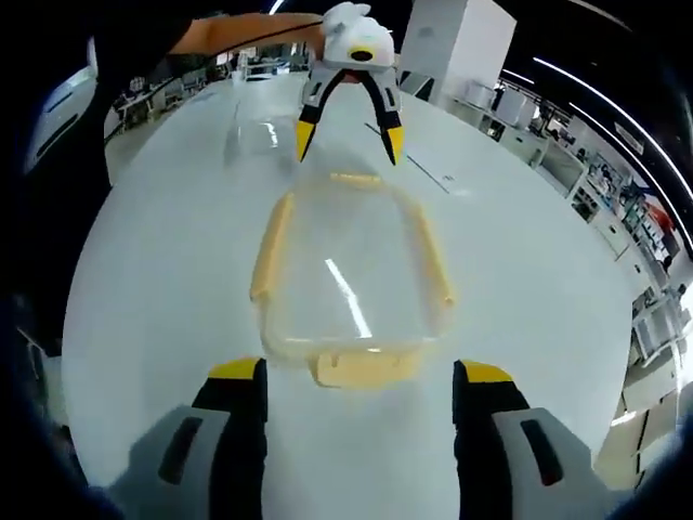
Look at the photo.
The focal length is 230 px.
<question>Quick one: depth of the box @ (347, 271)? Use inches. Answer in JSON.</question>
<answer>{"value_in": 7.7}</answer>
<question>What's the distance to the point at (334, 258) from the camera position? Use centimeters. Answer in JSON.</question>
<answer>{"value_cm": 20.2}</answer>
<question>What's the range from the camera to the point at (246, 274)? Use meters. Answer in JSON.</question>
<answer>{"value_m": 0.176}</answer>
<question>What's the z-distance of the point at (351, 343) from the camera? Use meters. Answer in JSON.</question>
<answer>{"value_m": 0.157}</answer>
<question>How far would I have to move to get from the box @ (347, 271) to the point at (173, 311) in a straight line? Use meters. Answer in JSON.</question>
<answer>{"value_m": 0.157}</answer>
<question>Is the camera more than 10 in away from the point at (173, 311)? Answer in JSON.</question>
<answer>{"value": false}</answer>
